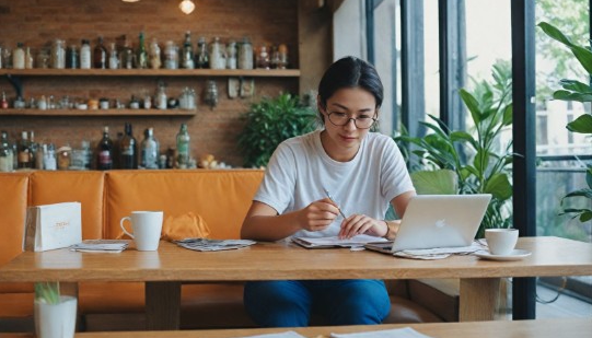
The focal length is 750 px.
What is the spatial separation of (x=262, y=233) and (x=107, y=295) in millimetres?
893

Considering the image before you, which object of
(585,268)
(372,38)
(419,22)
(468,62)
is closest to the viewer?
(585,268)

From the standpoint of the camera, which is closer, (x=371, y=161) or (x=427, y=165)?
(x=371, y=161)

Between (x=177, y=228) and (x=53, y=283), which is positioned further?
(x=177, y=228)

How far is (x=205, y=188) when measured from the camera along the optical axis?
313 cm

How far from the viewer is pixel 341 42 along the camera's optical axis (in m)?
6.56

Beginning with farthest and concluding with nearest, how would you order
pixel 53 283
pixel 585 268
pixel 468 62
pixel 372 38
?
pixel 372 38 → pixel 468 62 → pixel 585 268 → pixel 53 283

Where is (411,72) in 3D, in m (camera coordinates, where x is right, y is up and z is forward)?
(0.82, 0.68, 5.31)

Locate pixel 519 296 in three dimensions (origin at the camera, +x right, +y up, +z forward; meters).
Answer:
(0.94, -0.54, 3.15)

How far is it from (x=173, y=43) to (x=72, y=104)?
41.5 inches

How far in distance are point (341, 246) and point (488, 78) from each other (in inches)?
86.1

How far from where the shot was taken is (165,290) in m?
2.17

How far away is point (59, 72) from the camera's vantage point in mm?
6411

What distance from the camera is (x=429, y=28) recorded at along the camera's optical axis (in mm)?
4843

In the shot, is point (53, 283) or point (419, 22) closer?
point (53, 283)

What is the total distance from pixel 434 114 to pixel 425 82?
1.24 ft

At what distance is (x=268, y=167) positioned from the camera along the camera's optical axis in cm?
232

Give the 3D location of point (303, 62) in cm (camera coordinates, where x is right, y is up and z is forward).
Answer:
(7, 97, 680)

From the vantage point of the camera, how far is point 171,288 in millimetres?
2168

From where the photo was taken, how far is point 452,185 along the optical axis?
10.6 feet

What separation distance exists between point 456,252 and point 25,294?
5.72 feet

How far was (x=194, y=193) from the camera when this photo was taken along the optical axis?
10.3 feet

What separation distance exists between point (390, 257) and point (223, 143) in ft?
16.9
